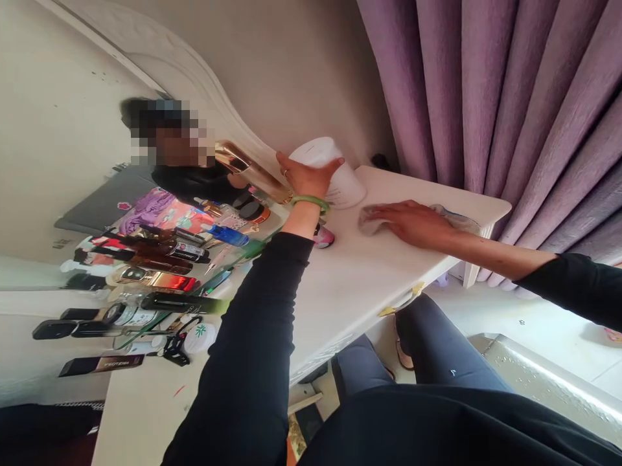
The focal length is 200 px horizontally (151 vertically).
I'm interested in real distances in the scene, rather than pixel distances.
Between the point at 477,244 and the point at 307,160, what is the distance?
32.5cm

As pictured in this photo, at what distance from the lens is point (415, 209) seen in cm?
32.8

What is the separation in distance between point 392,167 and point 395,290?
18.83 inches

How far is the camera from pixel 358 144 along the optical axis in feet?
1.772

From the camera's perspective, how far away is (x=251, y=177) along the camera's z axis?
379 mm

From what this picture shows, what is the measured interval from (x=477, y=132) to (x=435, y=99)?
0.093 m

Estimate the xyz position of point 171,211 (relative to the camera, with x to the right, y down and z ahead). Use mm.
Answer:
(-1319, -268, 2052)

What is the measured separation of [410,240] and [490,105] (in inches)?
10.05

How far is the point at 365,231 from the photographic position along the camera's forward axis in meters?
0.396

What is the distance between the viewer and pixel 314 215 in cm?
32.0

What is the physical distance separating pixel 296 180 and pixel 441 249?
0.274 metres

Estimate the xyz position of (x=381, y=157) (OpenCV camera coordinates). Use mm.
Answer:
(206, -290, 573)

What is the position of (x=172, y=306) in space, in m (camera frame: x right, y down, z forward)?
(-0.247, 0.177, 0.381)

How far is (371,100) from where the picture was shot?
49.6 centimetres

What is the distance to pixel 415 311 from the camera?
1.701ft

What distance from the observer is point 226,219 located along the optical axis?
451 mm

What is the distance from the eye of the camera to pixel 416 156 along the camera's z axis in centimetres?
43.0

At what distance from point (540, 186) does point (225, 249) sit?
56.0 cm
